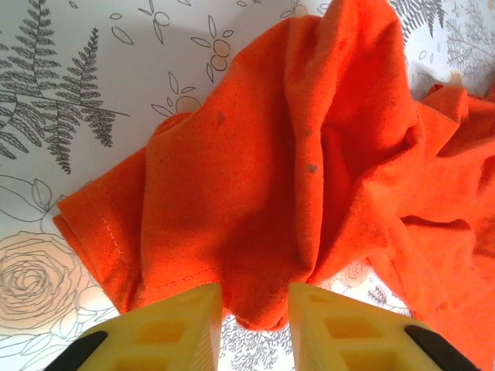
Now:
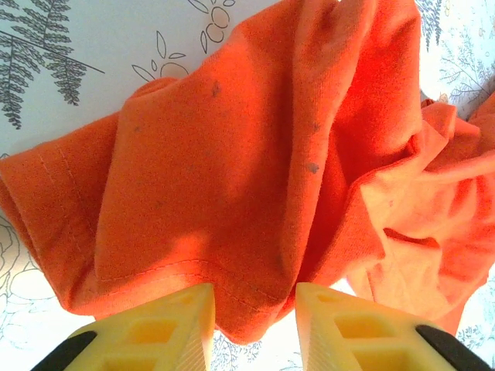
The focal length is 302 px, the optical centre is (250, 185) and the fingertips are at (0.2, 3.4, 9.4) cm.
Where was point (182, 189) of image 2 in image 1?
[205, 206]
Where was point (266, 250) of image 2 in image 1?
[286, 248]
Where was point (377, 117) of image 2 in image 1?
[372, 116]
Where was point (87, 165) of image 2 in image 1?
[126, 195]
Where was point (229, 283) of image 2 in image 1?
[257, 281]
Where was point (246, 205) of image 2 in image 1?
[262, 211]
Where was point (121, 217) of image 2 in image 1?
[158, 236]
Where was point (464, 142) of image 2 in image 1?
[482, 121]
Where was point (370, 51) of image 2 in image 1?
[357, 58]
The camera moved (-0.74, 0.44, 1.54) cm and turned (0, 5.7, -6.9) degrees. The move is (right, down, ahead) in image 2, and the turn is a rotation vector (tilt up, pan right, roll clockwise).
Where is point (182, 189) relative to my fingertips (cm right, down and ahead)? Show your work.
In image 1: (205, 206)
Lens distortion: small, but there's too little parallax to triangulate reliably
Depth by eye ~ 10.0 cm
Right of the camera = (x - centre x) * depth / focal length = (182 - 250) * 10.0 / 302 = -2.3 cm
Down from the camera = (y - centre y) * depth / focal length = (189 - 185) * 10.0 / 302 = 0.1 cm
From the fingertips = (right, down, depth) - fingertips = (-2.3, 0.1, 10.0) - (0.2, 3.4, 9.4) = (-2.5, -3.3, 0.6) cm
Between the fingers? no
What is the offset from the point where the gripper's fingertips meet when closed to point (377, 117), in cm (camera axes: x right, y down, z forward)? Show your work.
In image 1: (372, 116)
Lens distortion: small
Corrected for the turn = (372, 116) rotated by (0, -5.7, 6.9) degrees = (345, 131)
Shift in x = 345 - 377 = -32 px
Pixels from centre = 345 - 250 = 95 px
Depth = (focal length * move right - pixels from centre * move ahead) / shift = (302 * (-0.74) - 95 * 1.54) / (-32) = (-223.48 - 146.3) / (-32) = -369.78 / (-32) = 11.6 cm
Right of the camera = (x - centre x) * depth / focal length = (377 - 250) * 11.6 / 302 = 4.9 cm
Down from the camera = (y - centre y) * depth / focal length = (117 - 185) * 11.6 / 302 = -2.6 cm
From the fingertips = (right, down, depth) - fingertips = (4.9, -2.6, 11.6) - (0.2, 3.4, 9.4) = (4.7, -6.0, 2.2) cm
Between the fingers? no
